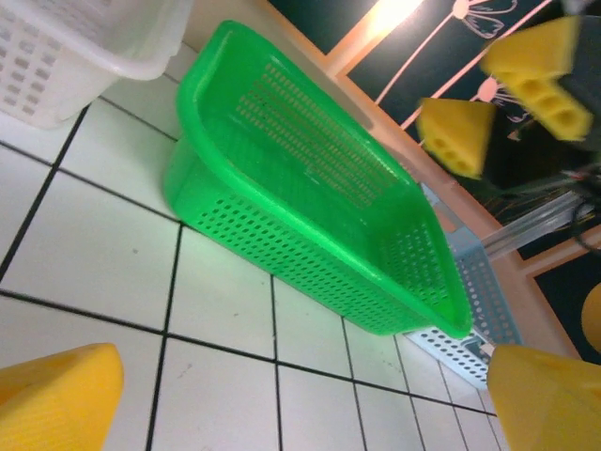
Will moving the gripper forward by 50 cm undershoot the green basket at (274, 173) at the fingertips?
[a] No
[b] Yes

a

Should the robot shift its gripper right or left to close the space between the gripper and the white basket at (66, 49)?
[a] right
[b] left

b

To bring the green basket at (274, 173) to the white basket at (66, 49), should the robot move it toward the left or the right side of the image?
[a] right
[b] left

b

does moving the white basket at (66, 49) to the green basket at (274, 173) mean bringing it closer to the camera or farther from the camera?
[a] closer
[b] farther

b

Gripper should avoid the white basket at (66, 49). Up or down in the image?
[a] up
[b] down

b

